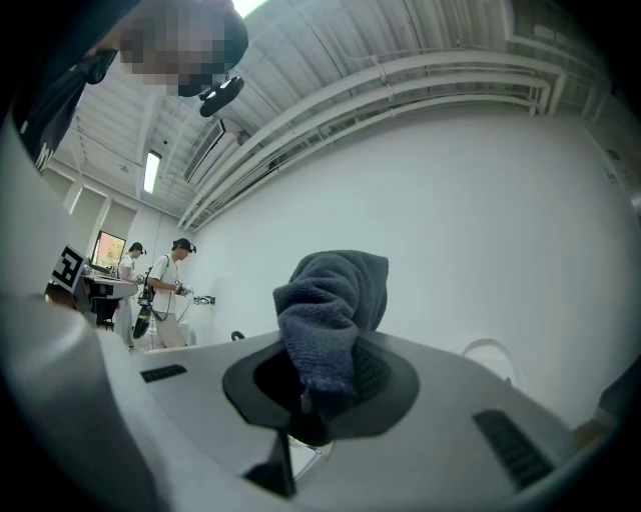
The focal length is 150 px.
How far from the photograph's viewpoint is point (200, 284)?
6.375 ft

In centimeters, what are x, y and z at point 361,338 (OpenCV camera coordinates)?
(2.1, 5.0, 8.3)

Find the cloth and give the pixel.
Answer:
(331,311)

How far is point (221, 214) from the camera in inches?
85.64

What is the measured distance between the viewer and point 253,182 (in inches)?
66.53

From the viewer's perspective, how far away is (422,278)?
0.64 m

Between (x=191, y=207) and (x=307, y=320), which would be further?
(x=191, y=207)

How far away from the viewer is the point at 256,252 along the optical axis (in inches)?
52.53

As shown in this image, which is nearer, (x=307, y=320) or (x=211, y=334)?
(x=307, y=320)

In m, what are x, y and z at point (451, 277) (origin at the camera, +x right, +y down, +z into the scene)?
(0.566, 0.106, 0.568)

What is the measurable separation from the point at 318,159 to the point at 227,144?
1.01 meters

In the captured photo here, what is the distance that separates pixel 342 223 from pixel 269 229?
2.364ft

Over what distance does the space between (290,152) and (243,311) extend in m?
1.66

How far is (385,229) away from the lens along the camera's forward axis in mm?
793

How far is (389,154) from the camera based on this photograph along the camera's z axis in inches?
35.97

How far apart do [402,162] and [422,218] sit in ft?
1.45

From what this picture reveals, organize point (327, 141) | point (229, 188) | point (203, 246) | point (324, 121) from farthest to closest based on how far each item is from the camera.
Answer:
point (203, 246) → point (229, 188) → point (327, 141) → point (324, 121)

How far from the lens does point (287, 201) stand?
131.1 cm
